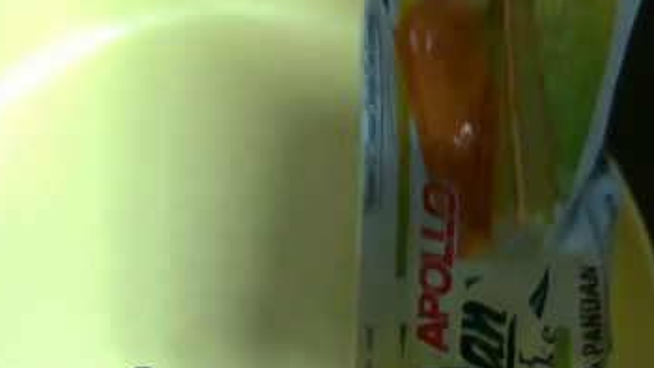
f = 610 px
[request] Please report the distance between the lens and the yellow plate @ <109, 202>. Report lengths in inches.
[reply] The depth is 5.9 in.
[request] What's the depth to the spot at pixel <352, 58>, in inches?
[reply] Roughly 5.4 in.
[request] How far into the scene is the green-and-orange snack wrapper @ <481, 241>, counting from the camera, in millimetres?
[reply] Looks like 104 mm.
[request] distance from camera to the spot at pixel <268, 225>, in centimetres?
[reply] 14.0 cm from the camera.
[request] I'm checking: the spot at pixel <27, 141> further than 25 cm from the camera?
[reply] Nope
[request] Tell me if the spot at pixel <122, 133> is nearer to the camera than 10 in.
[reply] Yep
